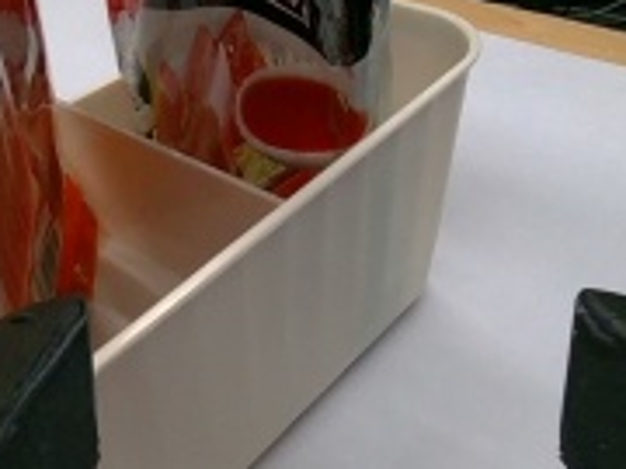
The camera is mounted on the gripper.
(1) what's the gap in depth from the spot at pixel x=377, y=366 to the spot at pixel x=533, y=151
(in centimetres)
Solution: 8.9
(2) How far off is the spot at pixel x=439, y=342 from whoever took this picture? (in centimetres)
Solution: 25.1
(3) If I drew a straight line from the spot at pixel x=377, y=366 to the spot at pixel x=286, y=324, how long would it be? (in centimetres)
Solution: 7.0
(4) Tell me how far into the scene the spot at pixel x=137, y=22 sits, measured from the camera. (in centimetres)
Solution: 25.1
